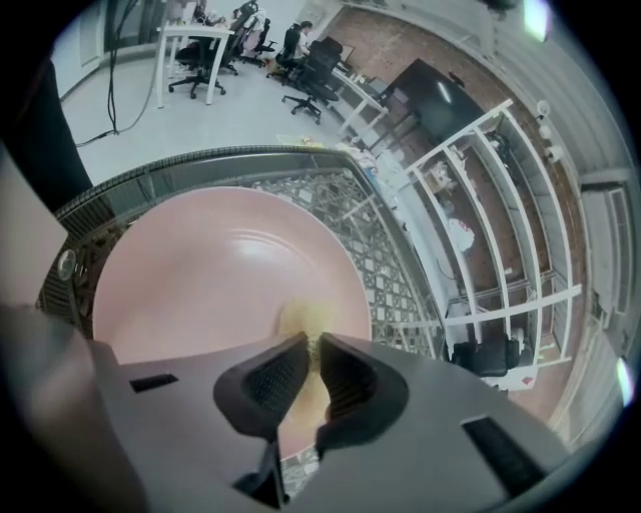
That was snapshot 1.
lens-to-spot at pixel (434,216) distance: 183.6 cm
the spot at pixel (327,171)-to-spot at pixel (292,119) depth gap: 118.2 cm
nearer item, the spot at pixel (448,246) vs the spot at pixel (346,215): the spot at pixel (346,215)
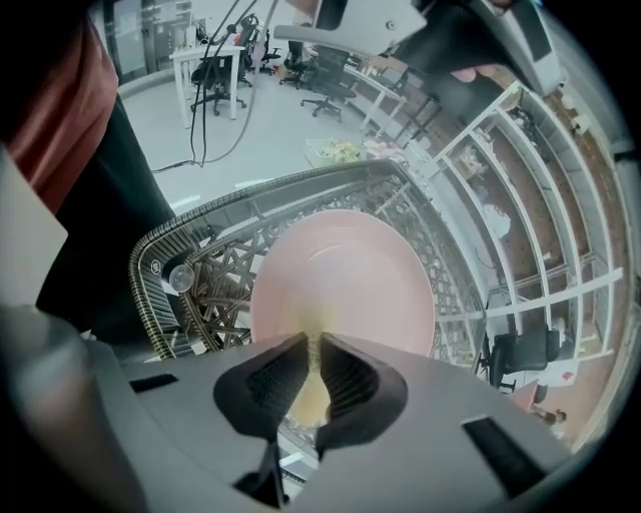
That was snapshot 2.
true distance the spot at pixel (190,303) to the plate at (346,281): 17.0 cm
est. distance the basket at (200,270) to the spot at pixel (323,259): 14.2 cm
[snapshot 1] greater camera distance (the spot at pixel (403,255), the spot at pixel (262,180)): the spot at pixel (403,255)
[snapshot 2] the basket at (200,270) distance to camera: 15.0 cm
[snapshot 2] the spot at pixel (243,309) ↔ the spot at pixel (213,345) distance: 5.3 cm
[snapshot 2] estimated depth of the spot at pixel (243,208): 19.5 cm
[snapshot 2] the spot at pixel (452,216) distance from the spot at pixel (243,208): 257.8 cm
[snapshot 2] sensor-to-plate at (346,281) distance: 14.4 cm
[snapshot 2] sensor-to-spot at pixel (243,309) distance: 15.7 cm
